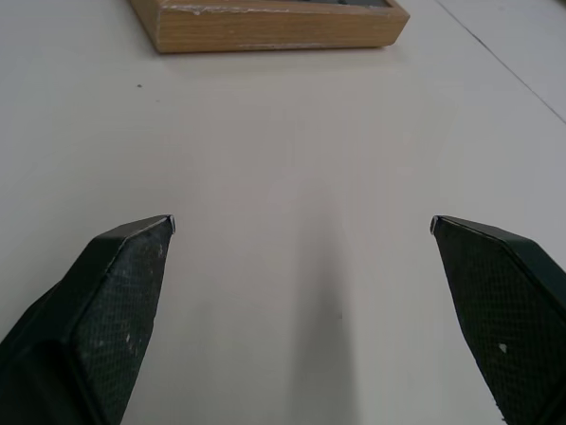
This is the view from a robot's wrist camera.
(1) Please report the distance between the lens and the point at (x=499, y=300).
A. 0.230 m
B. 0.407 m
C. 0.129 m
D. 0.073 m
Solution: D. 0.073 m
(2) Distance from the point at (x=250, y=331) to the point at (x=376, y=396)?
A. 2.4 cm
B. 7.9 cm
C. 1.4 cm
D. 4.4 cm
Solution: D. 4.4 cm
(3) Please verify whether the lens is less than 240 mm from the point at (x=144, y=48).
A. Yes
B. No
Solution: A. Yes
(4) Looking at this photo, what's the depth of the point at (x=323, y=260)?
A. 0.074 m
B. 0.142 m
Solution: B. 0.142 m
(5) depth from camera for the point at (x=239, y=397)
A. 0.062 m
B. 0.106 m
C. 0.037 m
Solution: B. 0.106 m
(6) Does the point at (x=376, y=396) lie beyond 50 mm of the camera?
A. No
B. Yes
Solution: B. Yes
